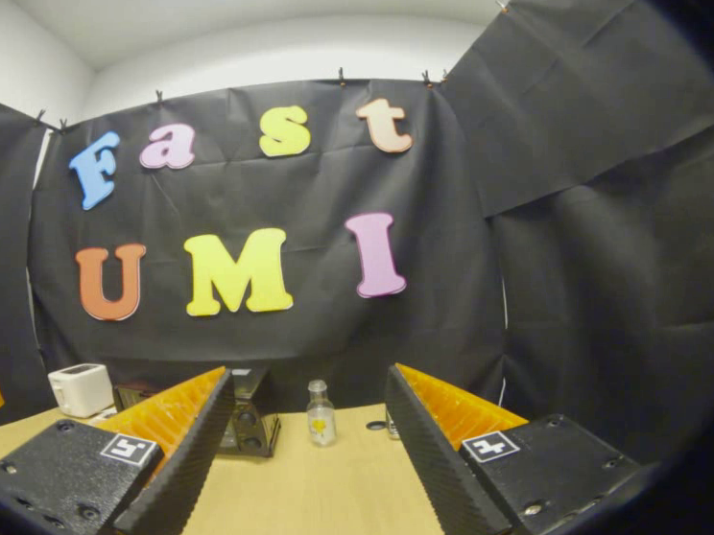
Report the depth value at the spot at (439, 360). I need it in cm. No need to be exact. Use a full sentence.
From where the picture was taken, the spot at (439, 360) is about 100 centimetres away.
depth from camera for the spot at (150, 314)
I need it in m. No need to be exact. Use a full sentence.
Relative to the camera, the spot at (150, 314) sits at a depth of 0.86 metres.
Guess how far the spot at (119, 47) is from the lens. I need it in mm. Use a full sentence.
In this image, the depth of the spot at (119, 47) is roughly 1058 millimetres.
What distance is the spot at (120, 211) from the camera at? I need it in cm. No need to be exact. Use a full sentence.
From the viewpoint of this photo, the spot at (120, 211) is 87 centimetres away.
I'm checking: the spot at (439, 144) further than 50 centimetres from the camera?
yes
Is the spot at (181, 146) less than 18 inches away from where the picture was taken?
no
